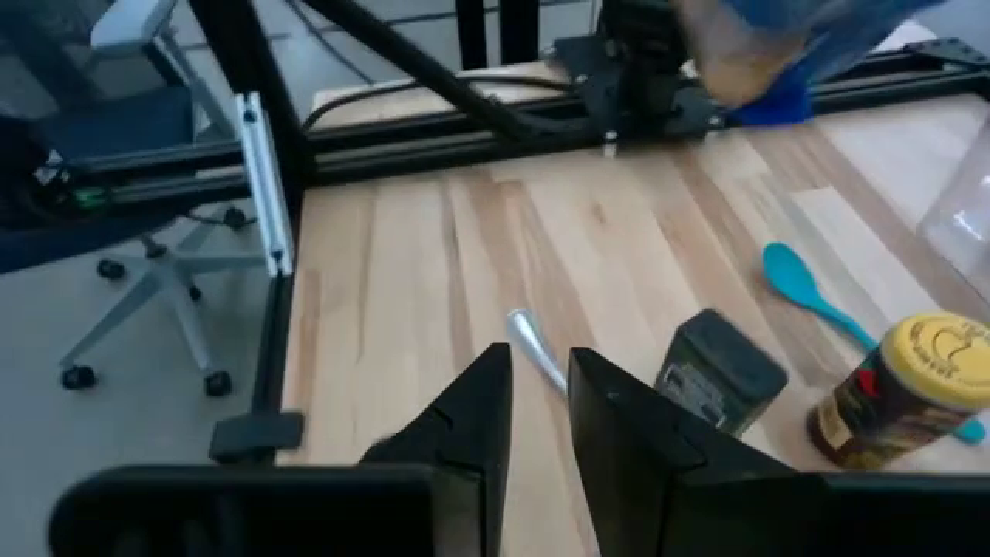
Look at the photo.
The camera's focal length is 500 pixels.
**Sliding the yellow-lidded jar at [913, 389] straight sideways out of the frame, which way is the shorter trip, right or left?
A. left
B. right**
B.

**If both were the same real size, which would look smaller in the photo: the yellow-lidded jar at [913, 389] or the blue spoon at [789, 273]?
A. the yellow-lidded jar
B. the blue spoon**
B.

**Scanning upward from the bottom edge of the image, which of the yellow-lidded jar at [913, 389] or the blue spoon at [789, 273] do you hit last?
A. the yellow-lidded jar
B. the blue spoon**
B.

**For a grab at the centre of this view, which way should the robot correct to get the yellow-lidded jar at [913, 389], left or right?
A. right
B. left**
A.

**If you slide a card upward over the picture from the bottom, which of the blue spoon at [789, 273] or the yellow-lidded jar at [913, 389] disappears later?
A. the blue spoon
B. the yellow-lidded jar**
A.

